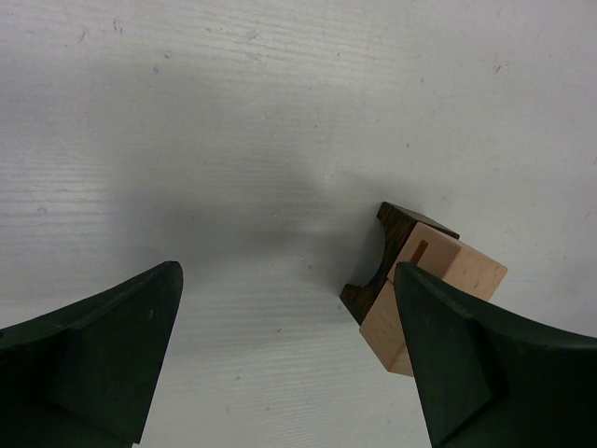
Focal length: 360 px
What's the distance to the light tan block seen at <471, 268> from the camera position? 0.142 meters
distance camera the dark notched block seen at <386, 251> 0.178 meters
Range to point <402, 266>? 0.142 meters
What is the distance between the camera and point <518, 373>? 0.065 meters
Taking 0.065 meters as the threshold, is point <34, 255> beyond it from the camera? yep
